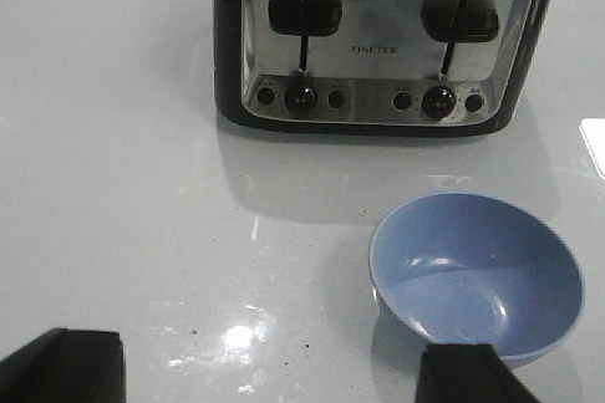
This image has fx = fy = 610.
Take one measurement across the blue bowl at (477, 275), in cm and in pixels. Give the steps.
Real span ≈ 13.2 cm
Opposite edges: (372, 243), (583, 305)
Span in pixels = √((583 − 372)² + (305 − 243)²) = 220 px
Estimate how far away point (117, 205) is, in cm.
49.5
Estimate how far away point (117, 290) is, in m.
0.441
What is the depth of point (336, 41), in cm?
47.8
